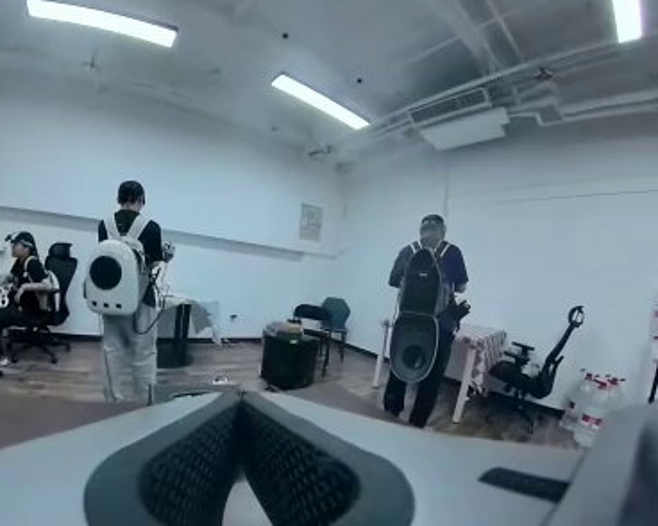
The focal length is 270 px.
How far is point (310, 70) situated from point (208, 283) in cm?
315.2

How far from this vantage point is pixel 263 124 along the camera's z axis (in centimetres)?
368.5

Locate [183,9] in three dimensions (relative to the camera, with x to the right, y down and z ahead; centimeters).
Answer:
(-120.8, -253.3, 178.4)

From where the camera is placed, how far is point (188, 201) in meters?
3.25

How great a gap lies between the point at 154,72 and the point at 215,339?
347.7cm

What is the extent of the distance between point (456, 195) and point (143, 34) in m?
4.05

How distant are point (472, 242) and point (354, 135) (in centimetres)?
222.5

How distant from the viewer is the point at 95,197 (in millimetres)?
2403

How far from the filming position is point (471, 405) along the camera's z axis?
9.881 ft

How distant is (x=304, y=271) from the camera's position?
4.72m

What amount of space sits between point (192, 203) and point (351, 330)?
10.787 ft

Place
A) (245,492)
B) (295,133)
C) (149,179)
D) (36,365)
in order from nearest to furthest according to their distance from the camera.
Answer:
1. (245,492)
2. (36,365)
3. (149,179)
4. (295,133)

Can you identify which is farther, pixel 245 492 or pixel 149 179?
pixel 149 179

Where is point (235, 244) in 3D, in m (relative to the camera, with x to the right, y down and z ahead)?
(-1.365, -0.280, 3.820)

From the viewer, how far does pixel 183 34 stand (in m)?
2.08

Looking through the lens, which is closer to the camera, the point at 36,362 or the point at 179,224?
the point at 36,362

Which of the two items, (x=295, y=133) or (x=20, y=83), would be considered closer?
(x=20, y=83)

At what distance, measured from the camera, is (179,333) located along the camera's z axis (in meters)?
2.69

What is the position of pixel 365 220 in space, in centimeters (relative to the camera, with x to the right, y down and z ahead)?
(63.7, -71.2, 476.2)

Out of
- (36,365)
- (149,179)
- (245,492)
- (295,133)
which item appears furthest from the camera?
(295,133)

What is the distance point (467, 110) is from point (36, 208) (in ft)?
16.65

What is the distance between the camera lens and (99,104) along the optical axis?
2.28m

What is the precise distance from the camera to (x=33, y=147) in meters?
1.77
